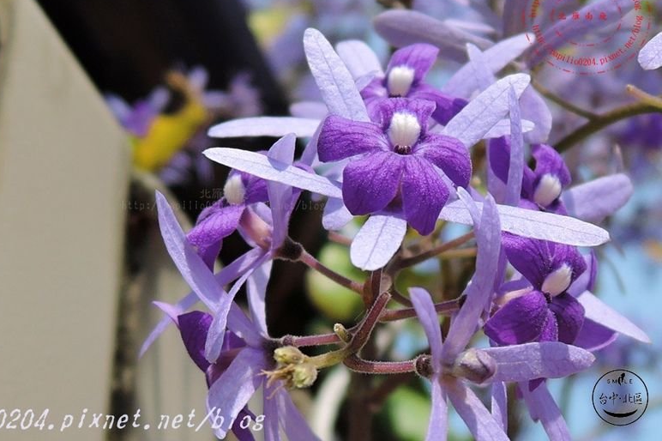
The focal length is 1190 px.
(1) The violet flower petal at (x=537, y=225) to the purple flower at (x=481, y=362), how far in centimeters?
Solution: About 1.9 centimeters.
(2) whats closer to the camera the thin branch at (x=431, y=252) or the purple flower at (x=481, y=362)
Solution: The purple flower.
(3) distance camera the violet flower petal at (x=537, y=225)
I need it in centimeters.
Solution: About 15.3 centimeters.
(4) In the real world, how long is the violet flower petal at (x=537, y=225) in centimeters?
Solution: About 2.1 centimeters.
